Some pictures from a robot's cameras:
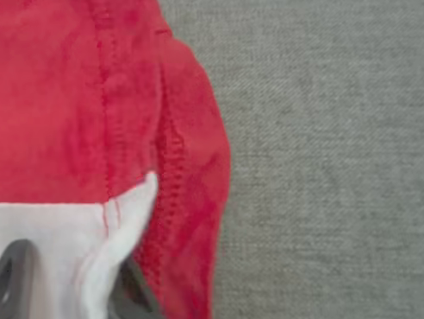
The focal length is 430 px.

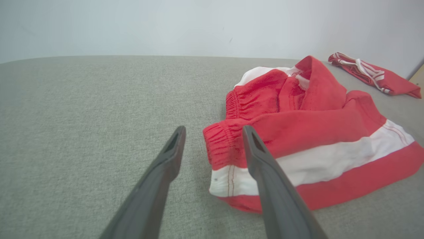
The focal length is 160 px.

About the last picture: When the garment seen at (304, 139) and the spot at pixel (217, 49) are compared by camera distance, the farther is the spot at pixel (217, 49).
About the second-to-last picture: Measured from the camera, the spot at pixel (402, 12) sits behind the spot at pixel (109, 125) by 4.3 centimeters.
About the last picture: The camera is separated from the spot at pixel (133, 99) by 22.0 centimeters.
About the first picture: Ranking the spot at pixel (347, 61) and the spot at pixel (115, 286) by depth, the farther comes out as the spot at pixel (347, 61).
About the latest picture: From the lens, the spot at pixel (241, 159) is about 11.4 centimeters away.
